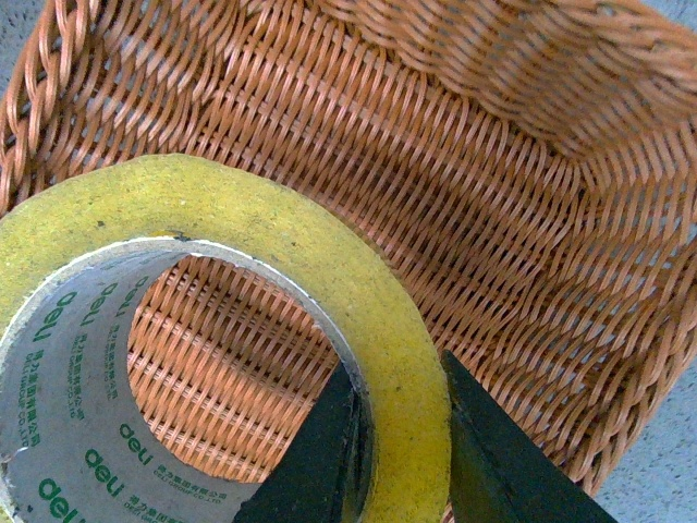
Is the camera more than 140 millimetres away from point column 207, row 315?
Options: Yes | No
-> Yes
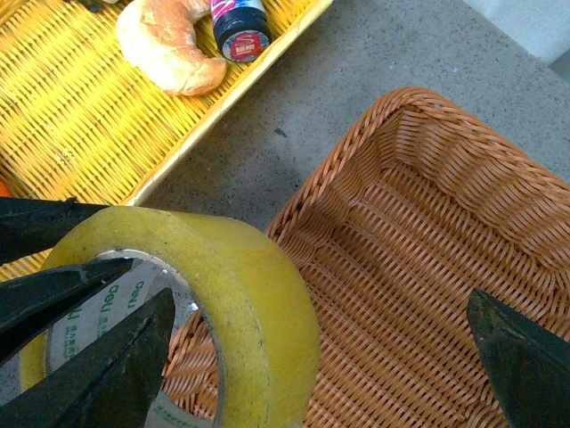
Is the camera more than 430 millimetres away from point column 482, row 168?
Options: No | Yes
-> No
